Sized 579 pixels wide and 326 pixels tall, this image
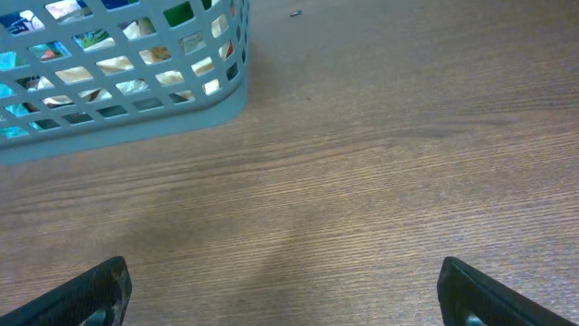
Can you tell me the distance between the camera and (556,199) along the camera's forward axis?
0.205 m

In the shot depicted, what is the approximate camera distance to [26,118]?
0.289 metres

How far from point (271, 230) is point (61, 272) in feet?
0.582

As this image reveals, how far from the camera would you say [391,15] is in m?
0.384

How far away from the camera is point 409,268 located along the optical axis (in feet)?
0.642

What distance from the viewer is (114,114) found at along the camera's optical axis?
0.298m

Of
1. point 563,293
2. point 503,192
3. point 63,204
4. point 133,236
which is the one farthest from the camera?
point 63,204

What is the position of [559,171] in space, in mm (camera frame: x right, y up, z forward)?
(195, -6, 217)

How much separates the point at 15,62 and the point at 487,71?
0.425m

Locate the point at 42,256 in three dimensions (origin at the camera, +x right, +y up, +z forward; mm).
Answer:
(-215, -81, 255)

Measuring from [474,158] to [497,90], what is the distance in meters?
0.087

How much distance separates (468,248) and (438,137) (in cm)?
9.8

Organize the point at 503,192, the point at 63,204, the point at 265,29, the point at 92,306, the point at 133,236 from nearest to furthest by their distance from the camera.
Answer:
1. the point at 92,306
2. the point at 503,192
3. the point at 133,236
4. the point at 63,204
5. the point at 265,29

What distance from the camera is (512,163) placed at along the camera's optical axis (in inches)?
8.93

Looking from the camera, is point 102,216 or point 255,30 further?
point 255,30

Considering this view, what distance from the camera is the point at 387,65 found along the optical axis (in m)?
0.325

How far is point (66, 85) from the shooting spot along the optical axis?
260mm

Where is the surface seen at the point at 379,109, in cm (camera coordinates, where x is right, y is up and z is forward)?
(8.6, 5.1, 28.7)

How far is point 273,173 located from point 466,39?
0.857 feet

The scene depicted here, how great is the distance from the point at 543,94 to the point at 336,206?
8.23 inches

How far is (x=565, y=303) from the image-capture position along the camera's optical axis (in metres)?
0.170
